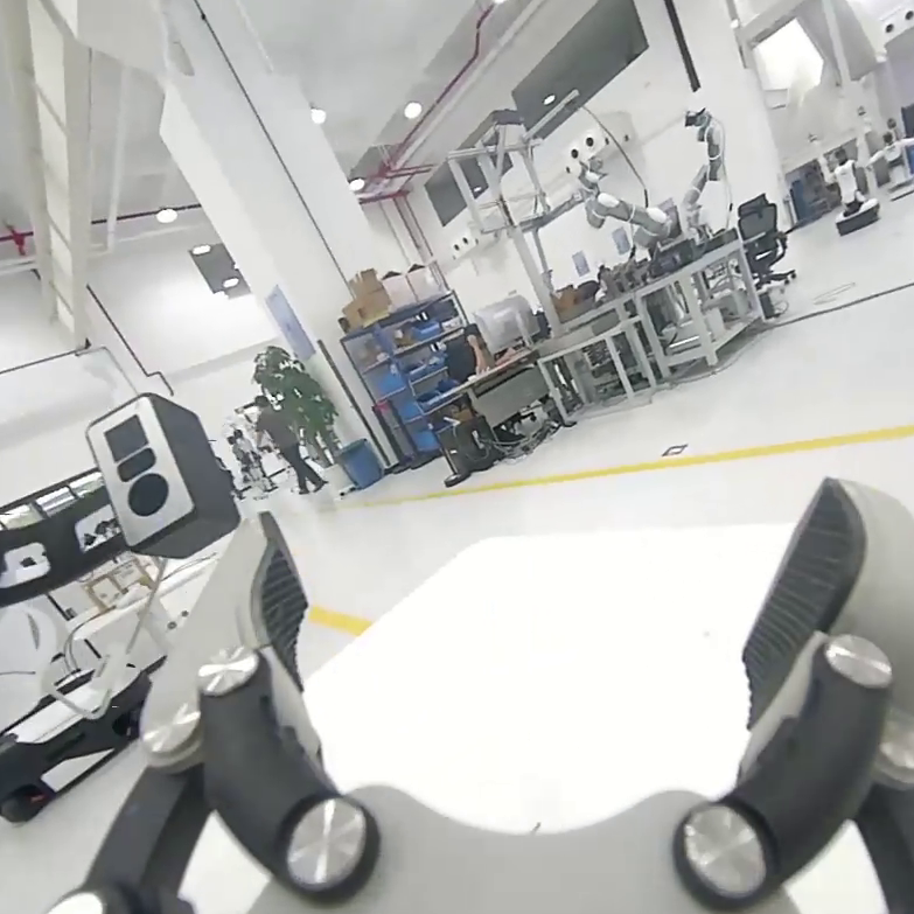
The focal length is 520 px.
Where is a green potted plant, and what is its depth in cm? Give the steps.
Pixel: (280, 375)
Edge pixels: (261, 352), (338, 446)
Size in pixels = √((338 - 261)² + (446 - 352)²) = 122 px
Actual size ≈ 133.5 cm
Depth = focal length · actual size / size in pixels = 520 · 133.5 / 122 = 569.0 cm
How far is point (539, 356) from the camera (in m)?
4.490
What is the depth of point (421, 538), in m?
3.357
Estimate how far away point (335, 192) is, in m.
5.746
